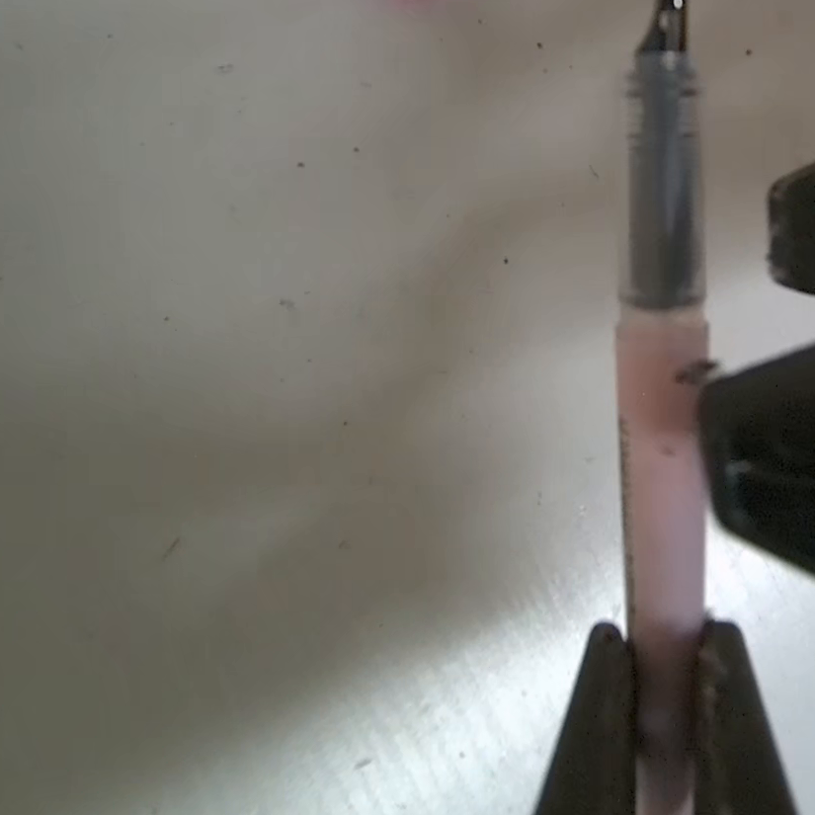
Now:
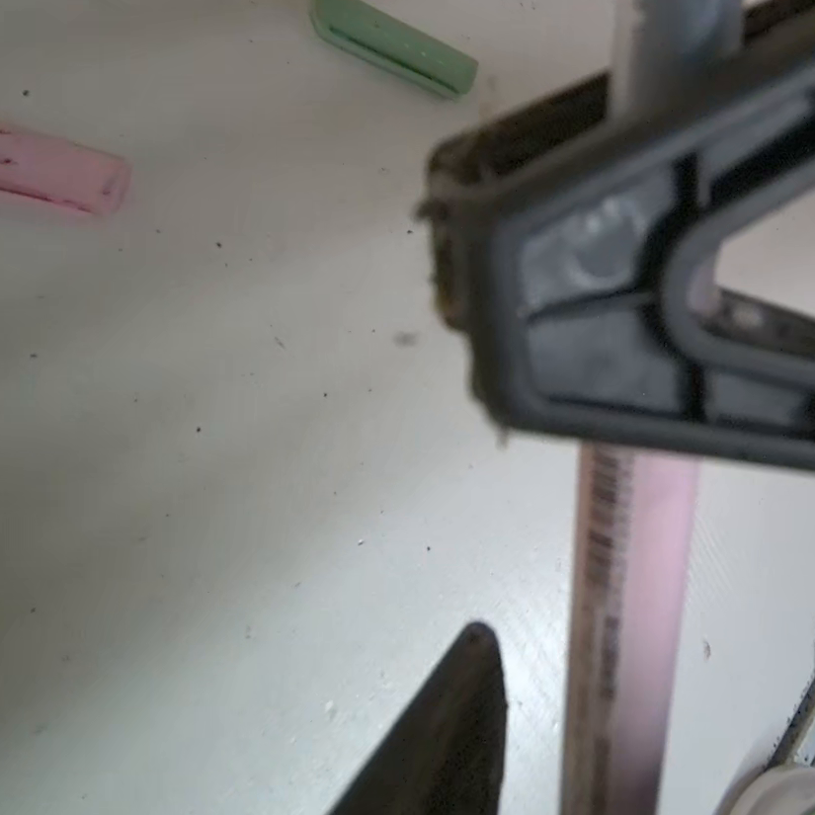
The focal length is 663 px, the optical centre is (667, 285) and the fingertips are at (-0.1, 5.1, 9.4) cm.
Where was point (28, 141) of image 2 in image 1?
out of view
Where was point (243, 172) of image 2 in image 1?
out of view
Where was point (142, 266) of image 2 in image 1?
[462, 60]
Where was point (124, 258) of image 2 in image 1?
[445, 50]
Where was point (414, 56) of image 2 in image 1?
out of view
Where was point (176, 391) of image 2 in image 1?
[486, 213]
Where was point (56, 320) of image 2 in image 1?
[378, 112]
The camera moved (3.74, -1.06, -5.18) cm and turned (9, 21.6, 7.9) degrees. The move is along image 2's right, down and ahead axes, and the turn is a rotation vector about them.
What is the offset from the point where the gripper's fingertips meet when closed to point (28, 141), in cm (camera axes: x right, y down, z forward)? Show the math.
In image 1: out of view, so can't triangulate
Depth by eye ≈ 16.7 cm
Right of the camera ≈ -16.2 cm
Down from the camera ≈ -3.4 cm
From the fingertips = (right, down, depth) − fingertips = (-16.2, -3.4, 16.7) − (-0.1, 5.1, 9.4) = (-16.1, -8.5, 7.3) cm
Is that point where the fingertips would close? no
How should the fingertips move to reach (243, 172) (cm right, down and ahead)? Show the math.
In image 1: out of view, so can't triangulate
Depth by eye ≈ 20.3 cm
Right of the camera ≈ -13.0 cm
Down from the camera ≈ -3.3 cm
From the fingertips = (right, down, depth) − fingertips = (-13.0, -3.3, 20.3) − (-0.1, 5.1, 9.4) = (-12.9, -8.4, 10.9) cm
Is that point where the fingertips would close? no
